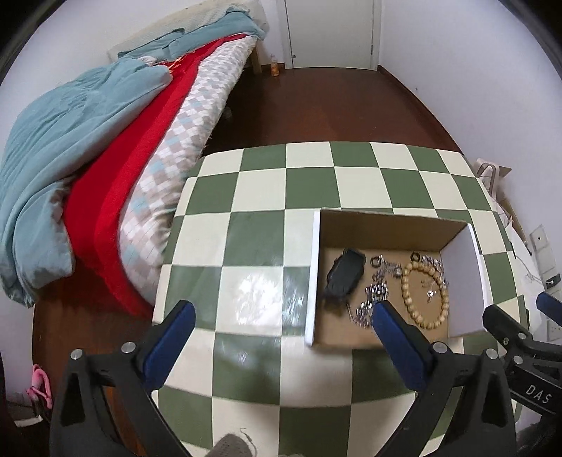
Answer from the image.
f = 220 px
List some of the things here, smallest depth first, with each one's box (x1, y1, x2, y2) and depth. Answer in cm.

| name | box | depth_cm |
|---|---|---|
| white cardboard box | [305, 209, 491, 348] | 21.5 |
| beige bead bracelet | [401, 261, 449, 330] | 21.8 |
| red blanket | [63, 34, 245, 318] | 27.0 |
| orange bottle | [270, 54, 279, 77] | 152.5 |

